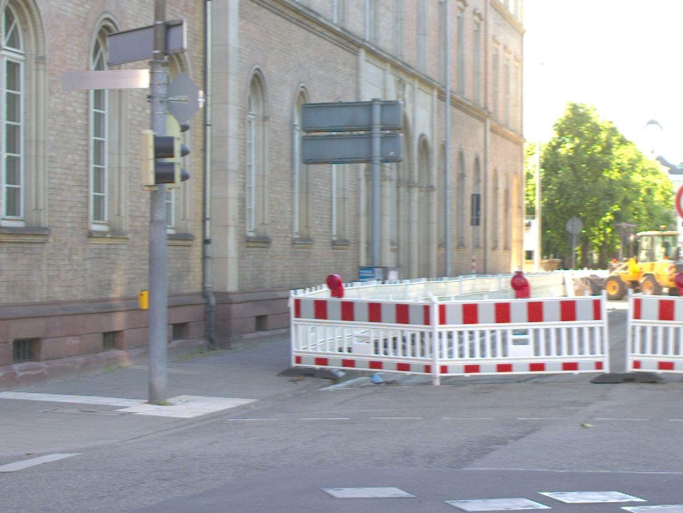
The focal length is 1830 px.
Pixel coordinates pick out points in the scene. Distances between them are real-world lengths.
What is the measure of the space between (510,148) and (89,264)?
4010 cm

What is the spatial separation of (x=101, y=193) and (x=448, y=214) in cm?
2488

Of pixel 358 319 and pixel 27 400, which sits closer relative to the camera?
pixel 27 400

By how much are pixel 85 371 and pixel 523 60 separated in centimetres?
4543

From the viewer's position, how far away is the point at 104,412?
18.1 meters

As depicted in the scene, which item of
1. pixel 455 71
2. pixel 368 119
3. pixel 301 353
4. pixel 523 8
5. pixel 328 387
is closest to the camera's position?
pixel 328 387

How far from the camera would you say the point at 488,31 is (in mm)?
54692

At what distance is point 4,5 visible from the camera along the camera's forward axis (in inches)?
798

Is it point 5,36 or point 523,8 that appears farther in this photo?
point 523,8

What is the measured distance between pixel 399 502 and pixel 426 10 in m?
34.2

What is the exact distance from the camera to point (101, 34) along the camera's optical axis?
23.2 meters

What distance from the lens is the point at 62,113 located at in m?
22.0

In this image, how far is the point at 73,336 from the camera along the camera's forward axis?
2216 cm

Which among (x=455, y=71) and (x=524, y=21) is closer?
(x=455, y=71)

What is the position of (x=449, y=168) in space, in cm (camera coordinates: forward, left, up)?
(4751, -278, 226)

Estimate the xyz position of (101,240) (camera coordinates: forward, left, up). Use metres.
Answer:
(23.31, 3.06, 0.21)

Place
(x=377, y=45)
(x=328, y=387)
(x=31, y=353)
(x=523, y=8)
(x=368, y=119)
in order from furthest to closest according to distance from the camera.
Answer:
1. (x=523, y=8)
2. (x=377, y=45)
3. (x=368, y=119)
4. (x=328, y=387)
5. (x=31, y=353)

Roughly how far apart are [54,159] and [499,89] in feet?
119

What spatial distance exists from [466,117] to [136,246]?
2481cm

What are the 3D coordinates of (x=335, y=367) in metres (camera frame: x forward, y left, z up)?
(23.67, 0.07, -1.43)

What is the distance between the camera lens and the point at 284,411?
1903 centimetres

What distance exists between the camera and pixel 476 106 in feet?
172

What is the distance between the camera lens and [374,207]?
38.4 m
